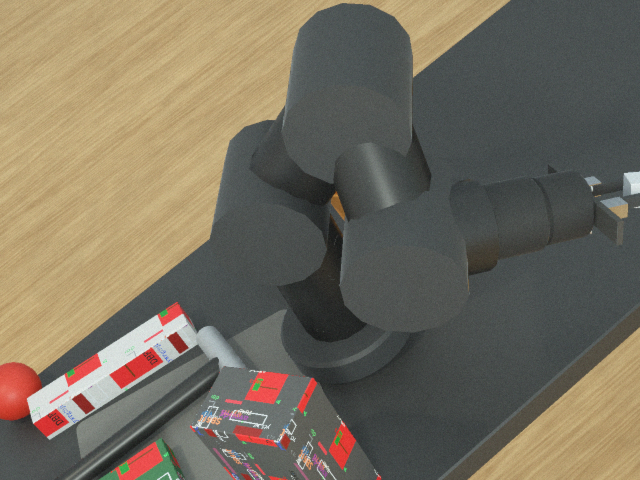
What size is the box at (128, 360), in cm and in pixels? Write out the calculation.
Actual size ≈ 20.6 cm
Edge pixels: (33, 422), (190, 321)
Size in the image = √((190 - 33)² + (422 - 321)²) = 187 px
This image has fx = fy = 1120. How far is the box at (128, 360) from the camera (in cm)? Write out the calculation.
Distance from the camera = focal length × actual size / size in the image = 1120 × 20.6 / 187 = 123.4 cm
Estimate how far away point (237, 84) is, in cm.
289.0
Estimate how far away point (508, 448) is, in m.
1.787
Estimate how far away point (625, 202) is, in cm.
98.1
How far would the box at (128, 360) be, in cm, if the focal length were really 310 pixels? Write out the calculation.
Distance from the camera = focal length × actual size / size in the image = 310 × 20.6 / 187 = 34.1 cm
